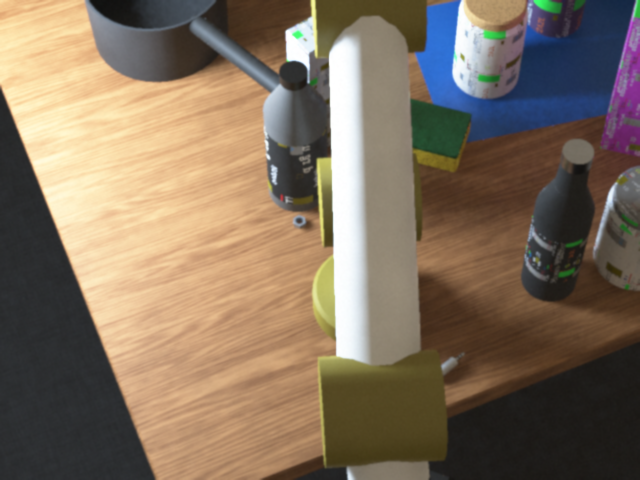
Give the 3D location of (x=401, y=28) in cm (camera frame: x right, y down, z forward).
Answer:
(6.8, -17.8, 120.6)

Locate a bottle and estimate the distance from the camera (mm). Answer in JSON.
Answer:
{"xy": [294, 139], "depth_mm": 1501}

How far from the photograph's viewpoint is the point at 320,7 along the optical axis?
3.921ft

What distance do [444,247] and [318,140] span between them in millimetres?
192

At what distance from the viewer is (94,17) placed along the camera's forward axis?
166.6cm

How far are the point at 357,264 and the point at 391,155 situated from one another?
0.317ft

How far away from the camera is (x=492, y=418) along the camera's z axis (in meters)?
2.362

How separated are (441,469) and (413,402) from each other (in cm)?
125.8

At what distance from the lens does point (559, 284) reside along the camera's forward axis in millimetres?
1517

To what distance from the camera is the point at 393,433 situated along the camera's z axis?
108.7cm

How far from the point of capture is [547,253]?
1.472 meters

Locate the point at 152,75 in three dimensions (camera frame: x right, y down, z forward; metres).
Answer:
(-0.199, -0.196, 1.708)

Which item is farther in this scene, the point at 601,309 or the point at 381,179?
the point at 601,309

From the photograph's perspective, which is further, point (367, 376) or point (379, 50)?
point (379, 50)

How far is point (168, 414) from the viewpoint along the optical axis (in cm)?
147.8

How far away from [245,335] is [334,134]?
397 millimetres

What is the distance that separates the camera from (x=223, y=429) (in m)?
1.468

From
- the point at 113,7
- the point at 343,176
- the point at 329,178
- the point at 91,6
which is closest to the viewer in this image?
the point at 343,176
